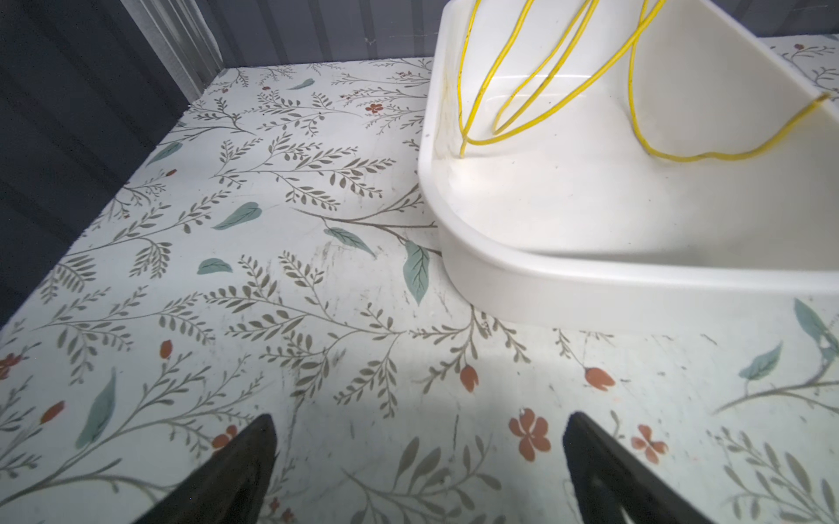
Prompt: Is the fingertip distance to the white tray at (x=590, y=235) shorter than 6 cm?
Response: no

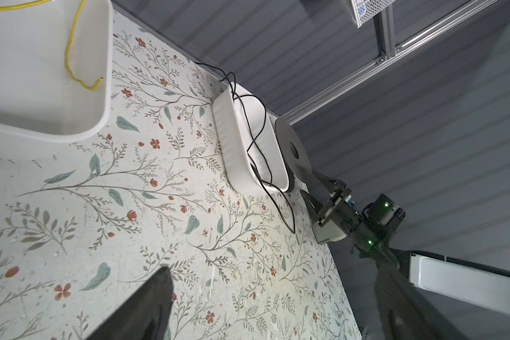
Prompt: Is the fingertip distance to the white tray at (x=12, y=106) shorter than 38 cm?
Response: yes

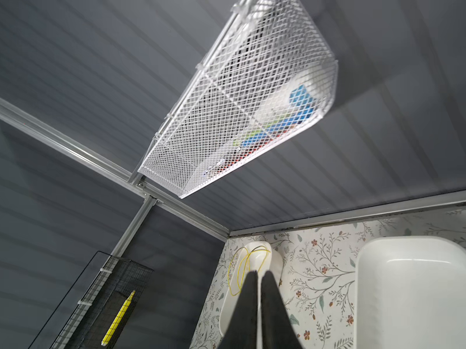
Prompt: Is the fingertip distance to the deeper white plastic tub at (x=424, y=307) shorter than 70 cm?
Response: yes

